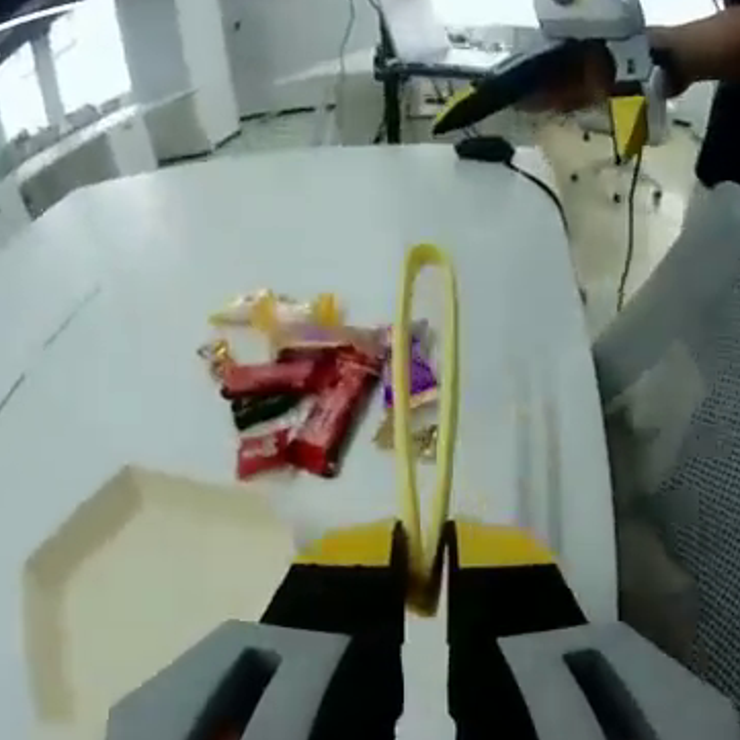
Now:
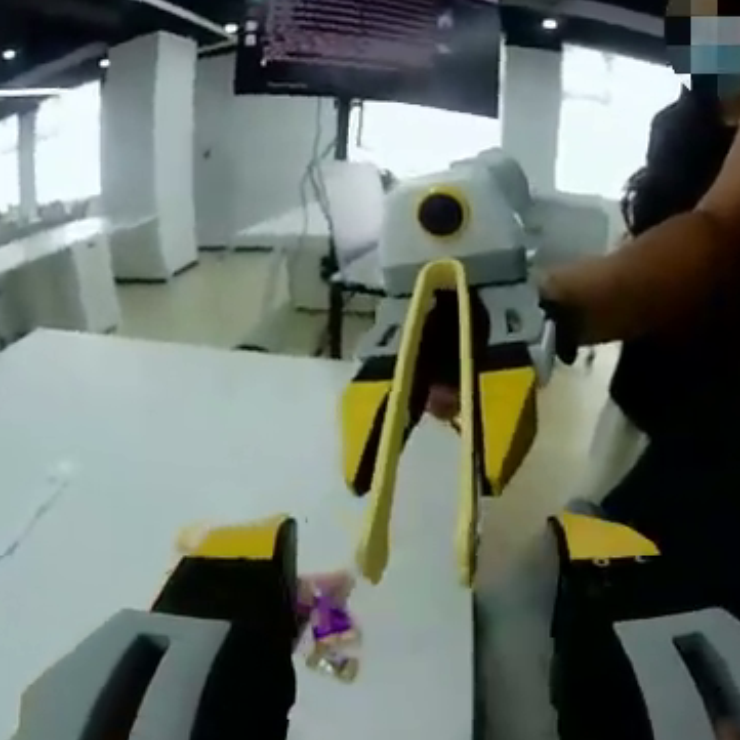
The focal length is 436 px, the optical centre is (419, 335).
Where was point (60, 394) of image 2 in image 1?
[93, 228]
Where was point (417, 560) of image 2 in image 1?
[518, 307]
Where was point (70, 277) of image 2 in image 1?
[108, 164]
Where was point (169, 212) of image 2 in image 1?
[204, 86]
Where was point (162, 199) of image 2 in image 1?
[196, 76]
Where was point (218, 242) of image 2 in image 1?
[259, 110]
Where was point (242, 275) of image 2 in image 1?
[287, 133]
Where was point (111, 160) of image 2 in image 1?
[136, 53]
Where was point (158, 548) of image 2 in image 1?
[189, 330]
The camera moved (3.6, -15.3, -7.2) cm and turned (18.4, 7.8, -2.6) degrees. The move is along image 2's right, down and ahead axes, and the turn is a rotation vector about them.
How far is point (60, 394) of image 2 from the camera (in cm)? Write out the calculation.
In image 1: (93, 228)
Lens distortion: too large to triangulate
Depth ≈ 64.9 cm
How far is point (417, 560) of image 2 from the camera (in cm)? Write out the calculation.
In image 1: (518, 307)
Lens distortion: too large to triangulate
Depth ≈ 44.1 cm
